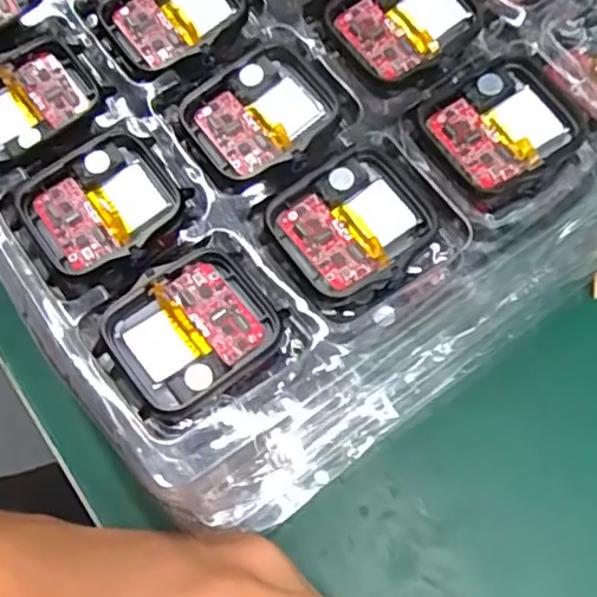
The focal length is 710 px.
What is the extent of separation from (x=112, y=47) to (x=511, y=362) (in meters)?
0.186

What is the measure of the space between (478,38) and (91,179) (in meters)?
0.126

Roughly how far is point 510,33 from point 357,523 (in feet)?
0.588

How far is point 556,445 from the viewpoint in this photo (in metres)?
0.279

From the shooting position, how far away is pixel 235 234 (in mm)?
201

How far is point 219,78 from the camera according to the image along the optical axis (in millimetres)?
216

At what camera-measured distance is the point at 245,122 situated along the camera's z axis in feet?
0.701

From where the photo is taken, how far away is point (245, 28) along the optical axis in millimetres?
222

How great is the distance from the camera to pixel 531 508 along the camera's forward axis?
272mm

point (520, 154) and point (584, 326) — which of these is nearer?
point (520, 154)

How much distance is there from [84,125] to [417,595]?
0.200 meters

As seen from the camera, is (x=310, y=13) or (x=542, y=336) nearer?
(x=310, y=13)

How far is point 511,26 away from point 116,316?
0.149 meters

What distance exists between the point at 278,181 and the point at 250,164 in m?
0.011

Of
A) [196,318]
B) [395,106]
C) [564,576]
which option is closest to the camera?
[196,318]

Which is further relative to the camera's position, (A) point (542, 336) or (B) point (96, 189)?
(A) point (542, 336)

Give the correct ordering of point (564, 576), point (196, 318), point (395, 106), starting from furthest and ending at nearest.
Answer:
point (564, 576), point (395, 106), point (196, 318)

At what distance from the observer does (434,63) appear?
218 mm

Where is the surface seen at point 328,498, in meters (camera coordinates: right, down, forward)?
(0.011, 0.077, 0.275)

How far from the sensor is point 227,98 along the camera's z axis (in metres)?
0.217

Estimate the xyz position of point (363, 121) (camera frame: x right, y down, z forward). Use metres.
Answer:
(0.019, -0.053, 0.213)

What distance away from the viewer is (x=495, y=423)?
277 millimetres

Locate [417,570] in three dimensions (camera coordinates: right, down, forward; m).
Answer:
(0.044, 0.100, 0.264)
